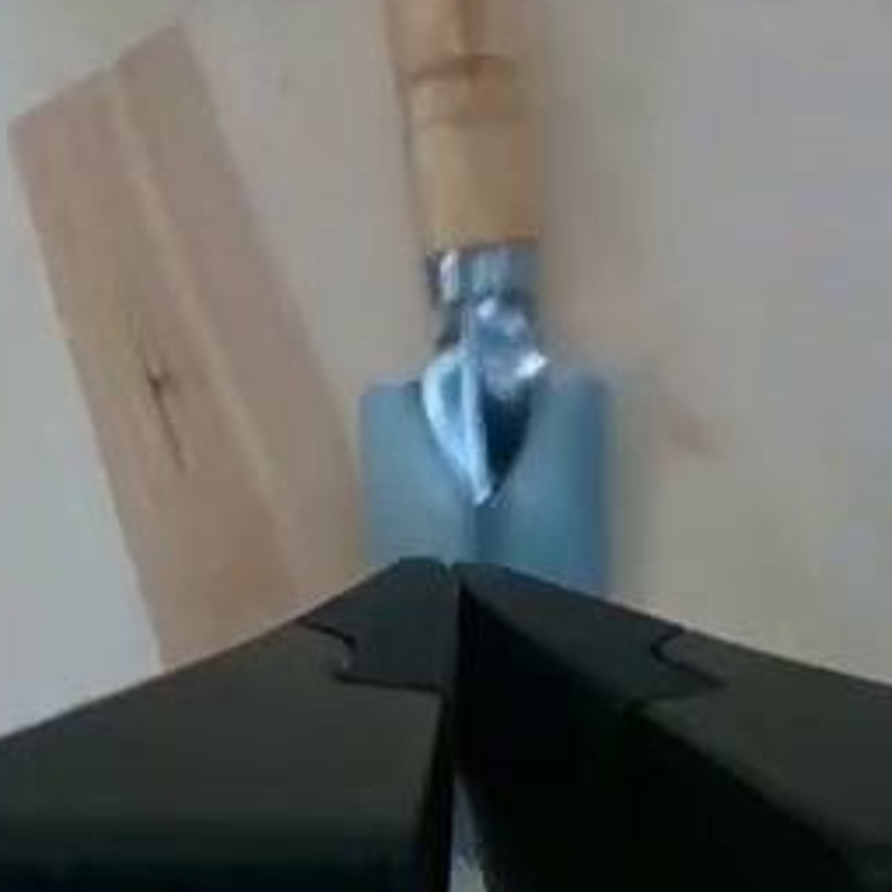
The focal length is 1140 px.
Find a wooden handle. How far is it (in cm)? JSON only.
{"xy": [456, 8], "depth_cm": 15.4}
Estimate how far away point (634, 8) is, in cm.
15.5
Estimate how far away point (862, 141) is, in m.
0.14
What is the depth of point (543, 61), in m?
0.16
